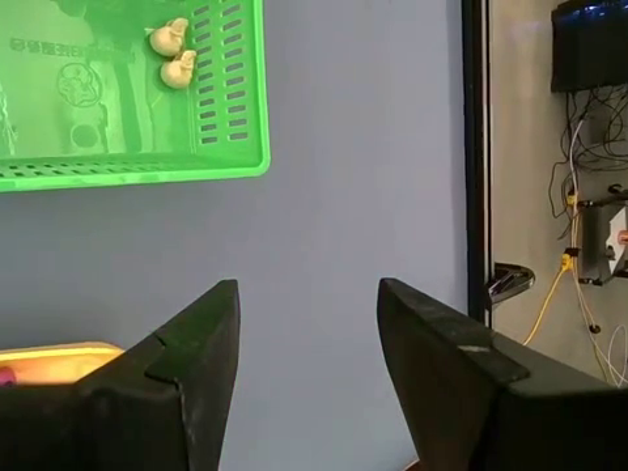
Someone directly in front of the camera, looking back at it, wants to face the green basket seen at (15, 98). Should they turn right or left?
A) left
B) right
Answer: B
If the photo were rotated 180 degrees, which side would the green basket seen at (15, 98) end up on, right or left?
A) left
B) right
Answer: B
